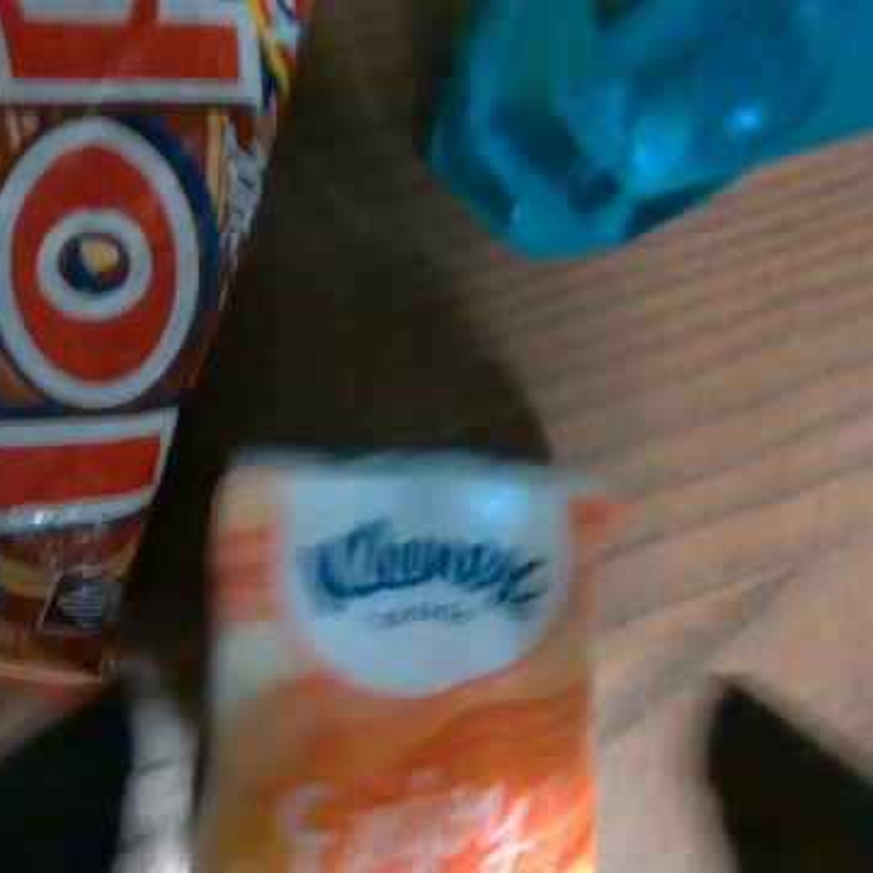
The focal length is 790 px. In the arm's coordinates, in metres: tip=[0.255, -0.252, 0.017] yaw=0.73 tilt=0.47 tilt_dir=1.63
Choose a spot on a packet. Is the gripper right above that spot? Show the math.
Packet: pixel (398, 687)
Where the gripper would land: (410, 715)
Offset right in the picture: about -0.004 m
Offset up in the picture: about 0.008 m
Picture right, in the arm's axes = (cos(yaw), sin(yaw)) = (cos(0.73), sin(0.73)) = (0.745, 0.667)
Picture up, in the arm's axes = (-sin(yaw), cos(yaw)) = (-0.667, 0.745)
Move = offset right * picture right + offset up * picture up = -0.004 * (0.745, 0.667) + 0.008 * (-0.667, 0.745) = (-0.008, 0.003) m
New position = tip + move = (0.255, -0.252) + (-0.008, 0.003) = (0.247, -0.249) m
Length of the move = sqrt((-0.008)^2 + 0.003^2) = 0.009 m
Lined up (within 0.02 m)? 0.009 < 0.02, so yes
